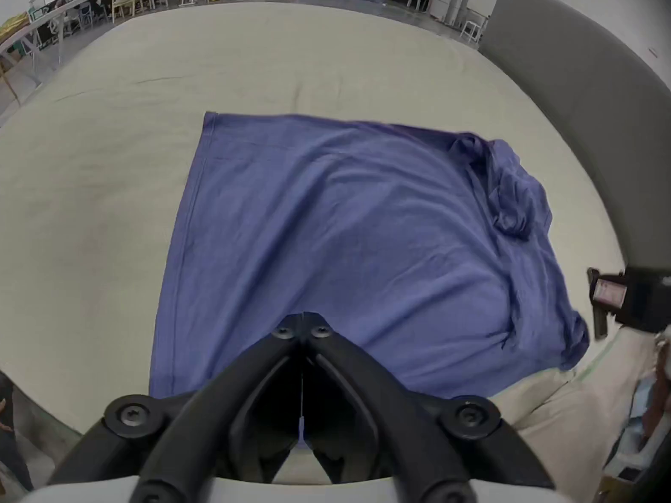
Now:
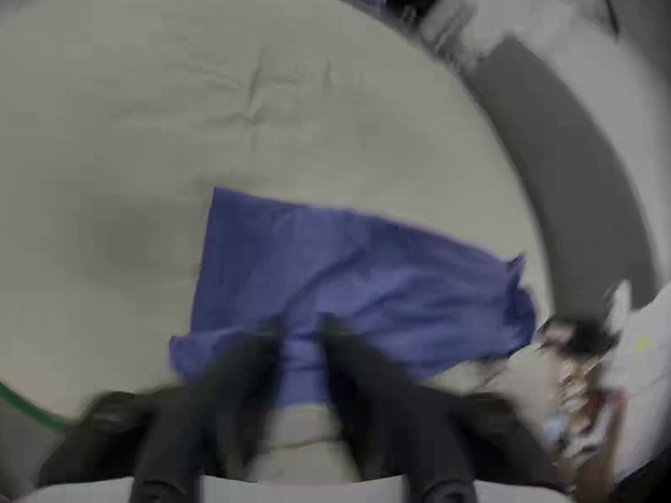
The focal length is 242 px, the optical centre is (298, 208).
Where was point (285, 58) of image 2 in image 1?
[250, 93]
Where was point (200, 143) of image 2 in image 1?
[158, 209]
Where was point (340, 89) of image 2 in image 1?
[312, 105]
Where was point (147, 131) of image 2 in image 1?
[118, 207]
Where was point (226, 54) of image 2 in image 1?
[189, 110]
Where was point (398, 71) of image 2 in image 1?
[392, 61]
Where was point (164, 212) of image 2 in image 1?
[129, 276]
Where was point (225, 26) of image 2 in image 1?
[193, 80]
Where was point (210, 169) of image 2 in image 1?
[165, 231]
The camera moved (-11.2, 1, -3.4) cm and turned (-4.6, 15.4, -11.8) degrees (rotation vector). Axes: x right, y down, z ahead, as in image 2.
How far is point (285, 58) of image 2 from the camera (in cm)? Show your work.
Same point in image 1: (250, 93)
Lens distortion: too large to triangulate
Estimated depth ≈ 37.3 cm
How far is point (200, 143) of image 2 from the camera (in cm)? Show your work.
Same point in image 1: (158, 209)
Lens distortion: too large to triangulate
Estimated depth ≈ 22.6 cm
